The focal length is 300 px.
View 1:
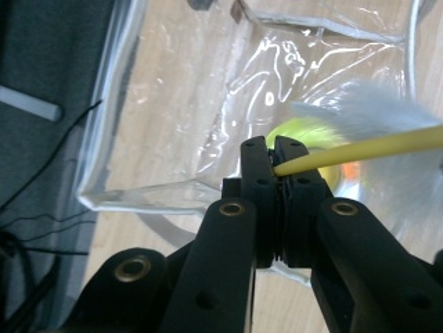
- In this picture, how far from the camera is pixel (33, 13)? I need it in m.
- That's 1.42 m.
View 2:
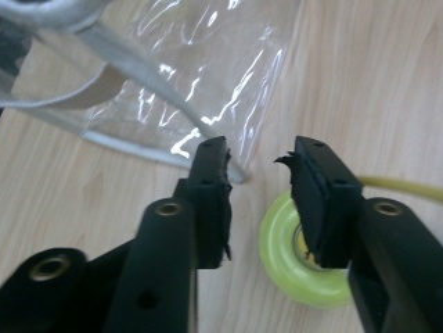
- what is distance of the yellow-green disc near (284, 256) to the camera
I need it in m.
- Close to 0.22 m.
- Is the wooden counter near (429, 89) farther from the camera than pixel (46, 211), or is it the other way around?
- Pixel (46, 211).
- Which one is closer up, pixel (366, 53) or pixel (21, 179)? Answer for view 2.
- Closer: pixel (366, 53)
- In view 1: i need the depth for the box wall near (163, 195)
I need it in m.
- Maybe 0.44 m.
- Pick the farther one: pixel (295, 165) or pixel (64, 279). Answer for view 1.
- Pixel (64, 279) is the farther one.
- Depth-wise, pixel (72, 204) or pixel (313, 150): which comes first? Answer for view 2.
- Pixel (313, 150), I think.
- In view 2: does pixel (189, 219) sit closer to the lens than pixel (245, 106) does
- Yes
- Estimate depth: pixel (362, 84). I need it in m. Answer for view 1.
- Its depth is about 0.35 m.
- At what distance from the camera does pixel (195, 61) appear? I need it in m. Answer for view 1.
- Estimated at 0.42 m.
